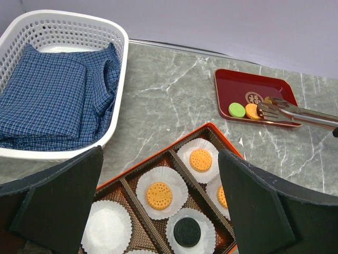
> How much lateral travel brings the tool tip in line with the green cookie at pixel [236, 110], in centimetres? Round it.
right 18 cm
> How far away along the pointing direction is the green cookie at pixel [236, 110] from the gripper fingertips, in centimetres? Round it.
around 29 cm
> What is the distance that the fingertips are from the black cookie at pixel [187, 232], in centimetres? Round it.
around 26 cm
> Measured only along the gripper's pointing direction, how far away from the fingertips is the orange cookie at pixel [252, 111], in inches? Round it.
around 11 in
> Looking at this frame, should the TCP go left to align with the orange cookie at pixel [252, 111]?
no
